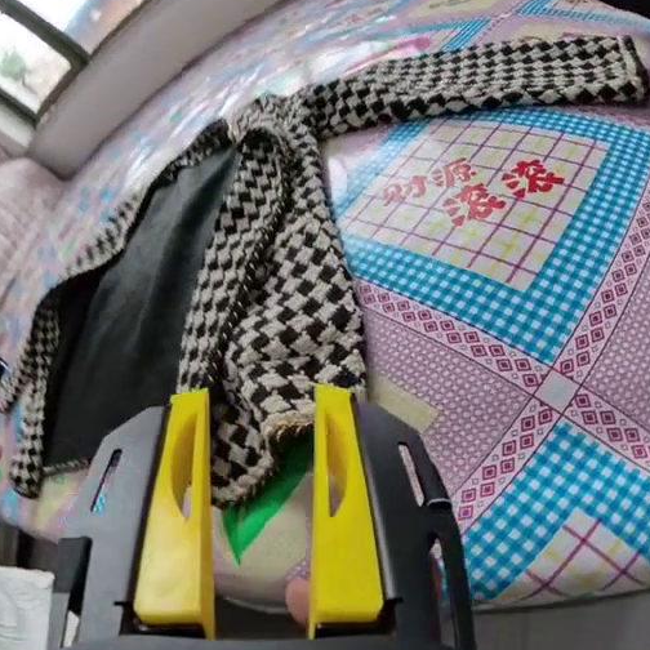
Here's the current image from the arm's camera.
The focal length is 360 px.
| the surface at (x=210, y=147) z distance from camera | 0.61 m. |
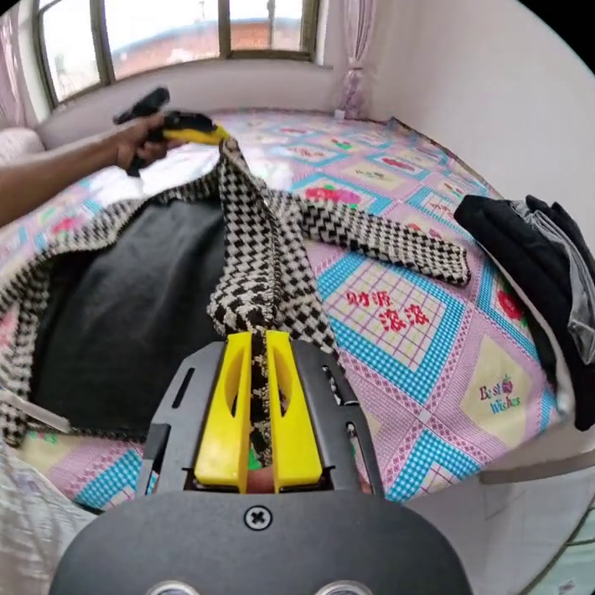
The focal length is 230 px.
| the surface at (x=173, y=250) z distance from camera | 0.41 m. |
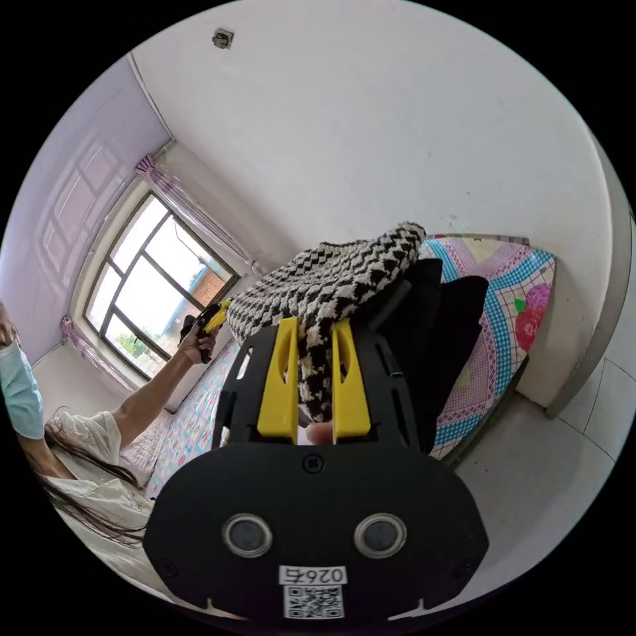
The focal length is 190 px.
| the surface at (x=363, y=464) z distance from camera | 0.04 m. |
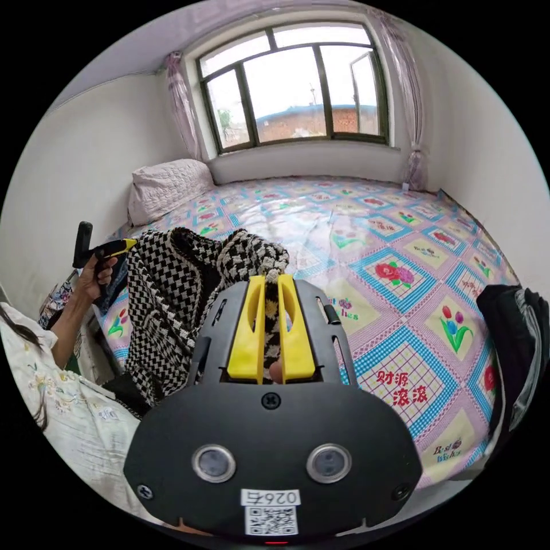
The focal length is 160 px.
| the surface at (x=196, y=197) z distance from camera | 1.70 m. |
